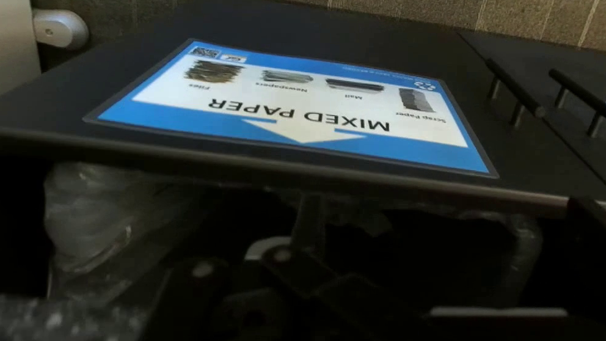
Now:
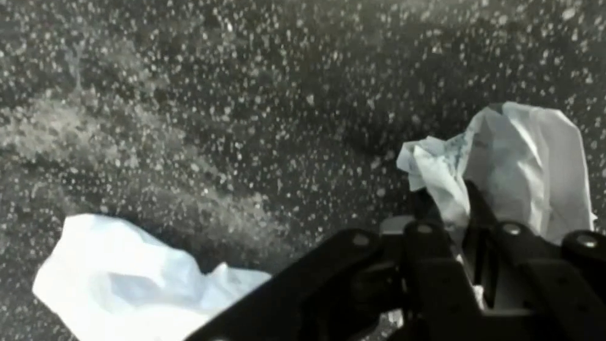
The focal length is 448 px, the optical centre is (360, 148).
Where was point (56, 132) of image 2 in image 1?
out of view
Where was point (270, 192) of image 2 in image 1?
out of view
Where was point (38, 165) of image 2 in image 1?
out of view
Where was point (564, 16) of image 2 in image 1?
out of view
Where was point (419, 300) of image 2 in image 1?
on the gripper
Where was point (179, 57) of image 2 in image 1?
out of view
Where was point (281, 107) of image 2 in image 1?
out of view
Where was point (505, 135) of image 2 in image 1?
out of view
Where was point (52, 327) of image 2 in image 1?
out of view
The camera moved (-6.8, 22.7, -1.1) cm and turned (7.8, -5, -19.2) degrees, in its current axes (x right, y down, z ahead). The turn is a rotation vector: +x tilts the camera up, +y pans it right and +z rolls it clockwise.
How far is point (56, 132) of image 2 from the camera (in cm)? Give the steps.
In image 1: out of view, so can't triangulate
Estimated depth: about 21.3 cm
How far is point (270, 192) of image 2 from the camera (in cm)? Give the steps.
In image 1: out of view, so can't triangulate
Estimated depth: about 20.3 cm
